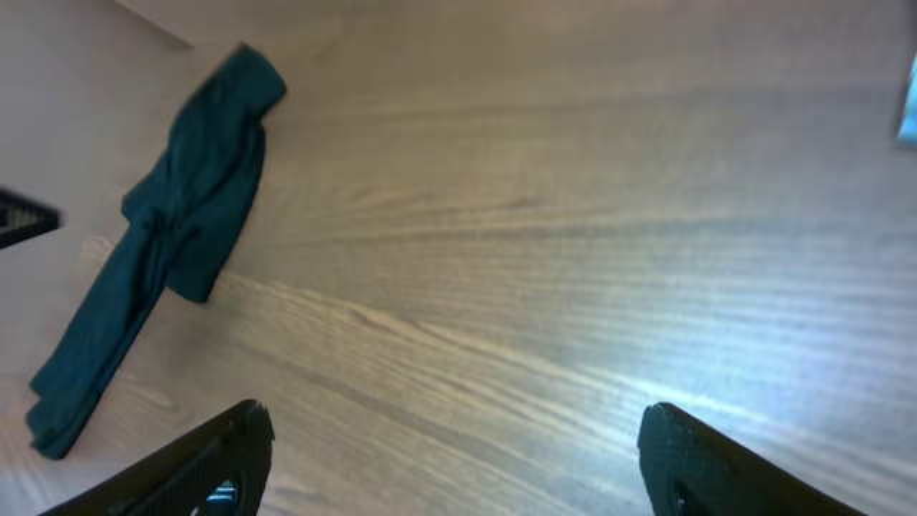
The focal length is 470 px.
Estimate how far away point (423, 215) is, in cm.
43.9
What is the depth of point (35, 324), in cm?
78.9
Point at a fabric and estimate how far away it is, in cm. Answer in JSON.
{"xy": [186, 207], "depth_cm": 63.8}
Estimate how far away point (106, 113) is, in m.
0.83
